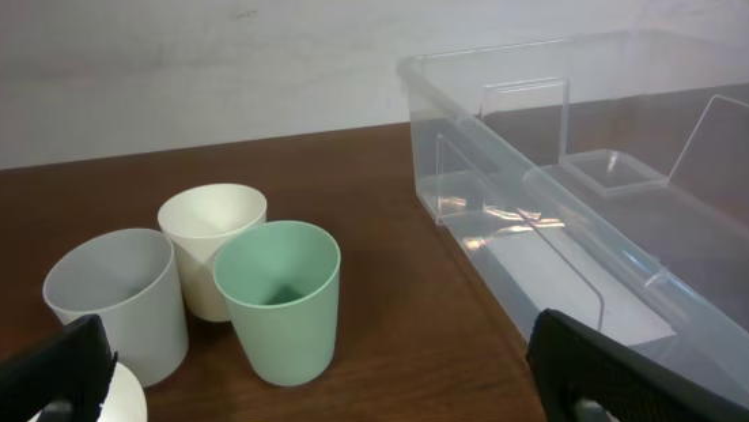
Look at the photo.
lens-to-green cup at <279, 260> distance - 305 mm
the green cup at <279, 260>_width - 65 mm
the white cup at <113, 279> distance from lens - 305 mm
the green cup at <279, 260> max extent - 103 mm
